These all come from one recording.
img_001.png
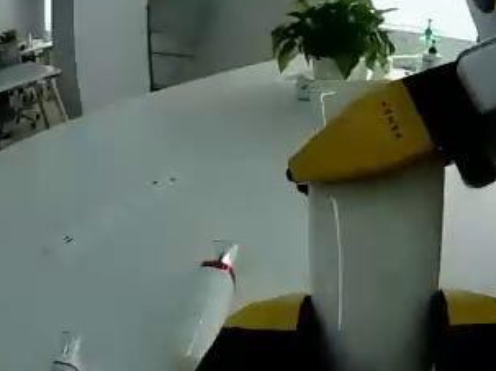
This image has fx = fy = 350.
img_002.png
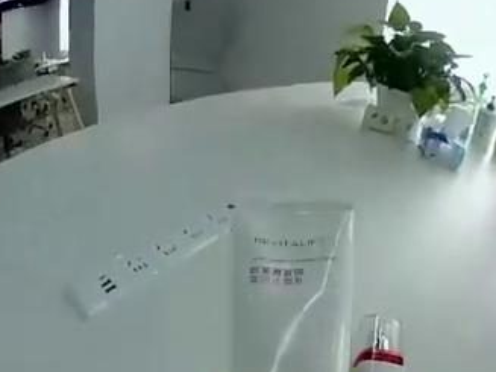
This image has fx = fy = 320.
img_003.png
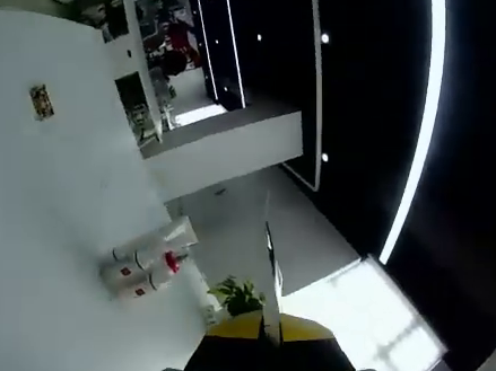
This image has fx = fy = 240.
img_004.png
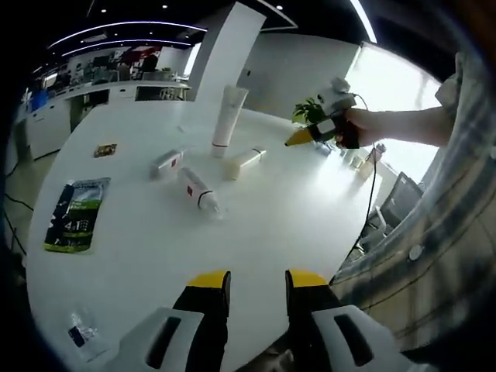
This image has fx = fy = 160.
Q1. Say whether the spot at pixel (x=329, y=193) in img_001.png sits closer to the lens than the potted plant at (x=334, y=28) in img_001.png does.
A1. yes

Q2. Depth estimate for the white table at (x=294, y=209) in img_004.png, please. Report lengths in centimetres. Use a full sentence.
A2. From where the picture was taken, the white table at (x=294, y=209) in img_004.png is about 34.7 cm away.

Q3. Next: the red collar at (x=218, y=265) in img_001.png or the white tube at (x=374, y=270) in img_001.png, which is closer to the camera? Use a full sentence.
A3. Comparing the red collar at (x=218, y=265) in img_001.png with the white tube at (x=374, y=270) in img_001.png, the nearer to the camera is the white tube.

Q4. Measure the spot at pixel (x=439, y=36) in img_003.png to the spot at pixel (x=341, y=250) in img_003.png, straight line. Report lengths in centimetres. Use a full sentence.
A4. The vector from the spot at pixel (x=439, y=36) in img_003.png to the spot at pixel (x=341, y=250) in img_003.png has a length of 264.1 cm.

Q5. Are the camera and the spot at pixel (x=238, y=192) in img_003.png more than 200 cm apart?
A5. yes

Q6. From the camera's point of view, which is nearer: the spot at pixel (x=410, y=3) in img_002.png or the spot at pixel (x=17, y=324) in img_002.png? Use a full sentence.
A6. Between the spot at pixel (x=410, y=3) in img_002.png and the spot at pixel (x=17, y=324) in img_002.png, the one closer to the camera is the spot at pixel (x=17, y=324) in img_002.png.

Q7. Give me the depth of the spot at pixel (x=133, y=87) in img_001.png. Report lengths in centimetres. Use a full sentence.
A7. The depth at the spot at pixel (x=133, y=87) in img_001.png is 278.9 cm.

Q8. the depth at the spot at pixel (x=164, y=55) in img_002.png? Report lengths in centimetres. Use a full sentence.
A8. The spot at pixel (x=164, y=55) in img_002.png appears at a camera distance of 252.8 cm.

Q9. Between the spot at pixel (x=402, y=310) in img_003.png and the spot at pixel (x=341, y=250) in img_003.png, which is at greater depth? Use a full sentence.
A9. Between the spot at pixel (x=402, y=310) in img_003.png and the spot at pixel (x=341, y=250) in img_003.png, the more distant from the lens is the spot at pixel (x=341, y=250) in img_003.png.

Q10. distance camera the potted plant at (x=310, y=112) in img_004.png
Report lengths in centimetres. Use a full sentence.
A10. The camera sees the potted plant at (x=310, y=112) in img_004.png at a depth of 96.4 cm.

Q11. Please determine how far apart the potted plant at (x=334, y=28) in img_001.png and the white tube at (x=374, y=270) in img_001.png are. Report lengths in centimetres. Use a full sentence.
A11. The 3D distance between the potted plant at (x=334, y=28) in img_001.png and the white tube at (x=374, y=270) in img_001.png comes to 92.5 cm.

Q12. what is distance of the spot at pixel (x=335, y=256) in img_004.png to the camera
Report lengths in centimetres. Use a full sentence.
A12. Measured from the camera, the spot at pixel (x=335, y=256) in img_004.png is 27.4 cm away.

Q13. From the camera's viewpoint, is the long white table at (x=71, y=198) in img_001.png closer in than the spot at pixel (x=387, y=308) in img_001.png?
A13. no

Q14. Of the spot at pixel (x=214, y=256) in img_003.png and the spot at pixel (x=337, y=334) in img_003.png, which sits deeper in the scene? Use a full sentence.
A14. Checking the spot at pixel (x=214, y=256) in img_003.png against the spot at pixel (x=337, y=334) in img_003.png, the farther from the camera turns out to be the spot at pixel (x=214, y=256) in img_003.png.

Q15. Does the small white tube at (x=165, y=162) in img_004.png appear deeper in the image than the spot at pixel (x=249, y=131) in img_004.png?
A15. no

